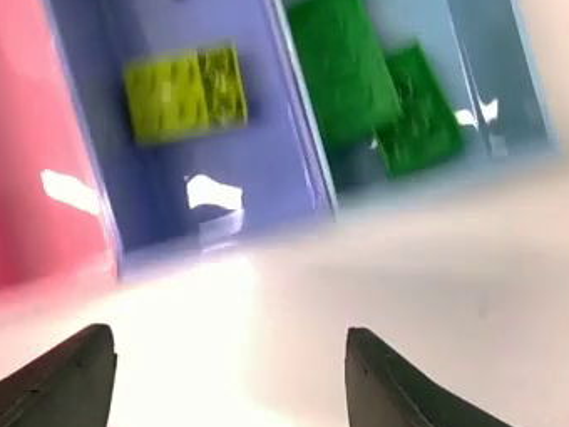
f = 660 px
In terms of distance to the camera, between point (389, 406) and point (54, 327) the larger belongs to point (54, 327).
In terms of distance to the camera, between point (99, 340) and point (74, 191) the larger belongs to point (74, 191).
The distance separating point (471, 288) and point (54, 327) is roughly 7.4 inches.
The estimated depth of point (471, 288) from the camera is 11.2 inches.
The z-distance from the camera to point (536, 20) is 11.1 inches.
